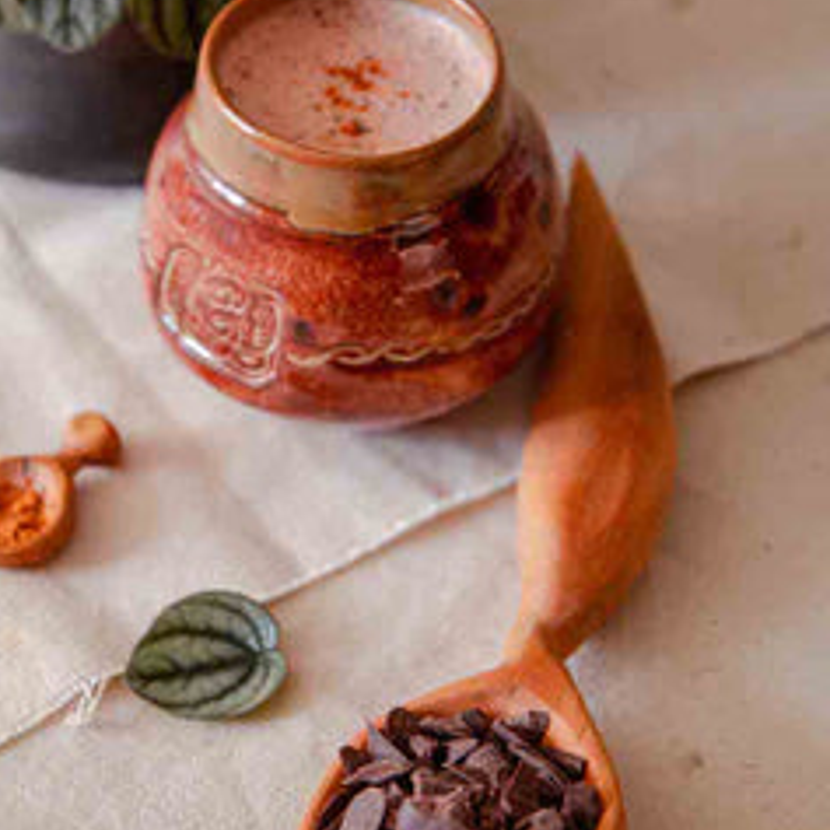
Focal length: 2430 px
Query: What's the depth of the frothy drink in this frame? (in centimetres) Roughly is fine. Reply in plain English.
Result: That's 53 cm.
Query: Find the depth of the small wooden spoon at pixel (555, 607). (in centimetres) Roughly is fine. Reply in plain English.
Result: That's 51 cm.
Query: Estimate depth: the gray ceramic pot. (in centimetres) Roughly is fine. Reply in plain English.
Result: Roughly 61 cm from the viewpoint.
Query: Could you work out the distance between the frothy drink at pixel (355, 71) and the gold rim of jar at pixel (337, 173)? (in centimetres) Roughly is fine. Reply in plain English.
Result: roughly 4 cm
